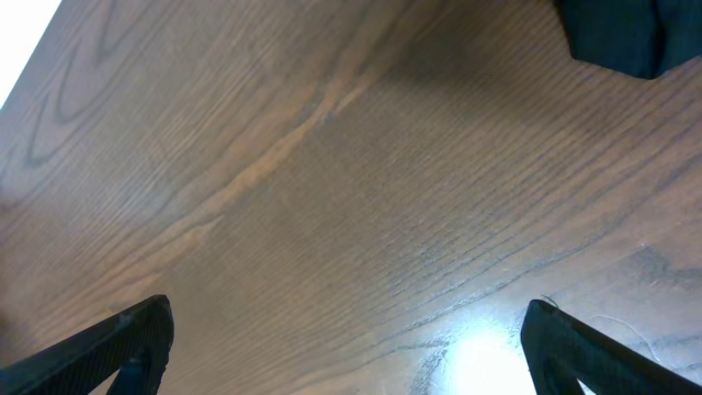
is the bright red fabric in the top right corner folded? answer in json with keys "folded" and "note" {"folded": "it looks creased", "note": "the fabric-like thing in the top right corner is dark, not bright red"}
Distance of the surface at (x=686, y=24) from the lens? 174 millimetres.
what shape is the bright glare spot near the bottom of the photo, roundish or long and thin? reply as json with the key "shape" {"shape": "roundish"}
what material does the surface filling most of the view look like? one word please wood
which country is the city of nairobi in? it's in kenya
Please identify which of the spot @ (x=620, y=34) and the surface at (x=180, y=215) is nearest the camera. The spot @ (x=620, y=34).
